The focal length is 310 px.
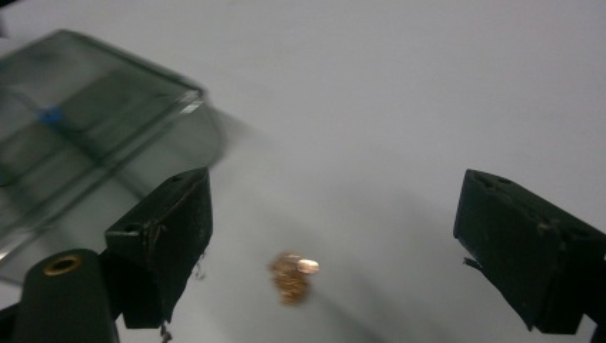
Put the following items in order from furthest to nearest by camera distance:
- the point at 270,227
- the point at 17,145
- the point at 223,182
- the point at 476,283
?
1. the point at 17,145
2. the point at 223,182
3. the point at 270,227
4. the point at 476,283

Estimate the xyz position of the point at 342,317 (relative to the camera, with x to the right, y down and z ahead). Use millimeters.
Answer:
(17, 64, 135)

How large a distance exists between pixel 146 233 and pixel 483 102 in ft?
0.689

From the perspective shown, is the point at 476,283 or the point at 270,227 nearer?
the point at 476,283

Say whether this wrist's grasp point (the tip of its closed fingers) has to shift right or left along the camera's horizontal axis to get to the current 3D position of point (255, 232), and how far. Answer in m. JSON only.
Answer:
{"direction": "left", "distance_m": 0.034}

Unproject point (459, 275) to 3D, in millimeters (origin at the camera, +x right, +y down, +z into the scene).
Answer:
(70, 46, 138)

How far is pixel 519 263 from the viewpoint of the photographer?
70 mm

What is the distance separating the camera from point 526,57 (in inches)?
8.66

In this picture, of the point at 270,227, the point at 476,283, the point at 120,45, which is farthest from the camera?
the point at 120,45

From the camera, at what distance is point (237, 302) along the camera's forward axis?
145 mm

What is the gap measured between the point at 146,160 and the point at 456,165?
0.642 feet

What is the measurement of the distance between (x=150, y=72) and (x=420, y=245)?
18.9 cm

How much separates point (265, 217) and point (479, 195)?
0.369 ft

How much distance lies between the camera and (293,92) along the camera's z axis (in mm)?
235

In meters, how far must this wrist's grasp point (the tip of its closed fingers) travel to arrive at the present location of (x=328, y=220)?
0.056

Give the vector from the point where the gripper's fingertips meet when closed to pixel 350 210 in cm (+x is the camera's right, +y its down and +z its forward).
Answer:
(1.7, 1.5, 5.3)

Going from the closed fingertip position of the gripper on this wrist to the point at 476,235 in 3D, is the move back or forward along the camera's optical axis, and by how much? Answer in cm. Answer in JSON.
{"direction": "back", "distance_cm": 2.8}

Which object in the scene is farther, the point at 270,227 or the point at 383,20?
the point at 383,20

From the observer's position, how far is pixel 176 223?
7.3 cm

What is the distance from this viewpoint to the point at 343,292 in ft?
0.462

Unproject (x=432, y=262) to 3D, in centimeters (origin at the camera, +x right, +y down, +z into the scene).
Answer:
(6.0, 4.2, 14.3)

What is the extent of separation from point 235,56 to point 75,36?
0.414 feet

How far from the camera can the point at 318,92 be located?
0.755ft

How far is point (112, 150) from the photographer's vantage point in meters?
0.222

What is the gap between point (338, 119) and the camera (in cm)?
21.0

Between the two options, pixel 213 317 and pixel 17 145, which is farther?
pixel 17 145

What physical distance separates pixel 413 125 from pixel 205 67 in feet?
0.610
